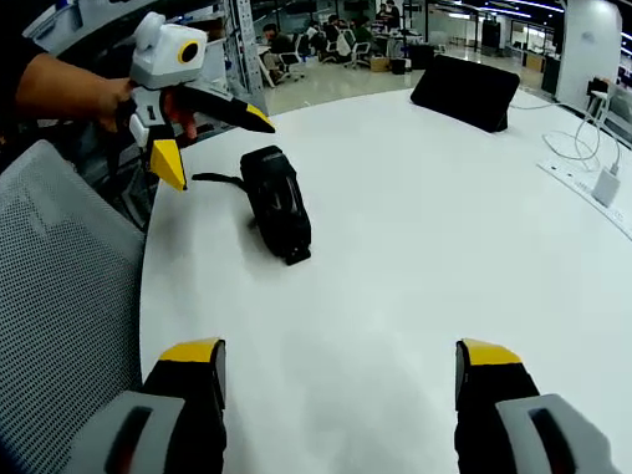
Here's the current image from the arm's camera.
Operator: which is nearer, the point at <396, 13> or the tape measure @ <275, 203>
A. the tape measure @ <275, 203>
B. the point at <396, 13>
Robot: A.
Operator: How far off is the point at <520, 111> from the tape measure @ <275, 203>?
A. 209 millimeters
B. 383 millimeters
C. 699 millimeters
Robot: C.
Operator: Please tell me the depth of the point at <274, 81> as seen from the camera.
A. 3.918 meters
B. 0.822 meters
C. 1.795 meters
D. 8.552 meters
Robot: A.
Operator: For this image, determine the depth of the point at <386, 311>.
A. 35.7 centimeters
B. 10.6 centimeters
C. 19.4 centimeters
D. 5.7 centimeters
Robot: C.
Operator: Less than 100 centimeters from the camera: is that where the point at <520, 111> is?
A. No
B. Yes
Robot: B.
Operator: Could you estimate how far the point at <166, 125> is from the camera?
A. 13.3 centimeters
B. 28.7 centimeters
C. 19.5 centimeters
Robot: C.
